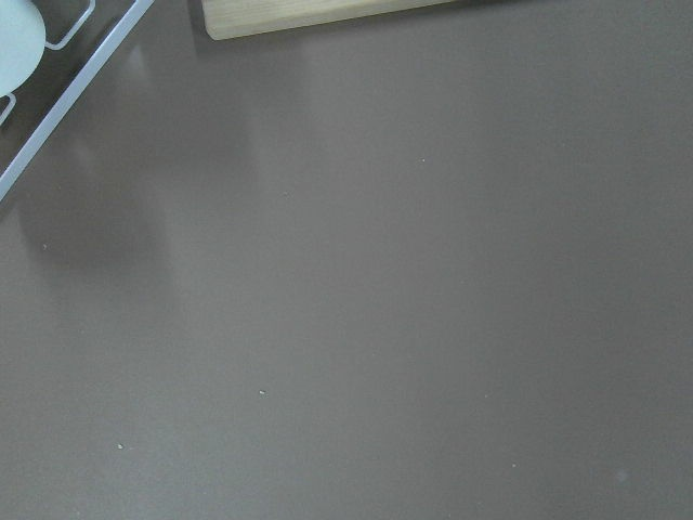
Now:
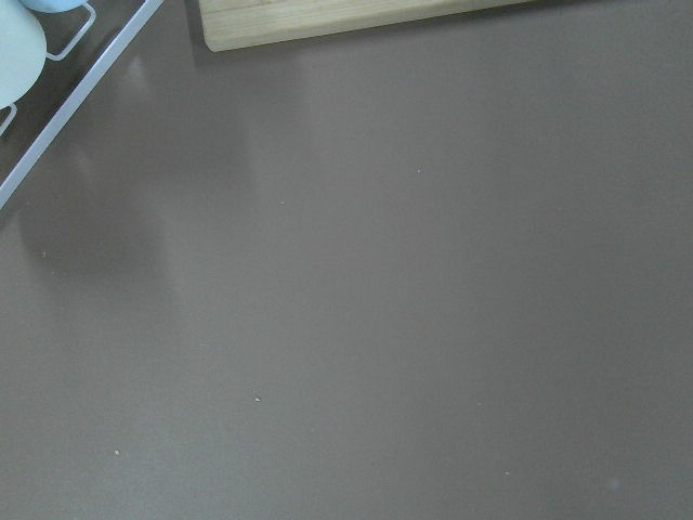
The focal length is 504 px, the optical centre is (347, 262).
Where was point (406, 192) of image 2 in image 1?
[410, 181]
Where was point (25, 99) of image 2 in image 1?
[24, 89]
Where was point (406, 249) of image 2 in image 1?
[411, 240]
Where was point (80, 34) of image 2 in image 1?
[80, 23]
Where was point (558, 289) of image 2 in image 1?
[564, 279]
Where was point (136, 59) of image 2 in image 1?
[137, 48]
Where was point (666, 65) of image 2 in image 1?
[672, 52]
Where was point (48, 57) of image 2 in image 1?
[47, 47]
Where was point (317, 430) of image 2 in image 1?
[322, 423]
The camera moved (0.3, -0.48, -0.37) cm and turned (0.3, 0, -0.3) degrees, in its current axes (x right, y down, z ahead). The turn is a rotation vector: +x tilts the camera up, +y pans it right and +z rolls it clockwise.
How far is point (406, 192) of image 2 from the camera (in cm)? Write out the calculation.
Same point in image 1: (410, 181)
Lens distortion: small
Corrected for the turn = (410, 181) rotated by (-0.3, 0, 0.3) degrees = (410, 184)
Shift in y = 184 - 192 = -8 px, too small to triangulate
Depth by eye: about 35.8 cm
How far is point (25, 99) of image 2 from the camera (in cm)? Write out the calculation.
Same point in image 1: (24, 89)
Lens distortion: small
Corrected for the turn = (24, 89) rotated by (-0.3, 0, 0.3) degrees = (25, 90)
Shift in y = 90 - 99 = -9 px, too small to triangulate
Depth by eye: about 35.5 cm
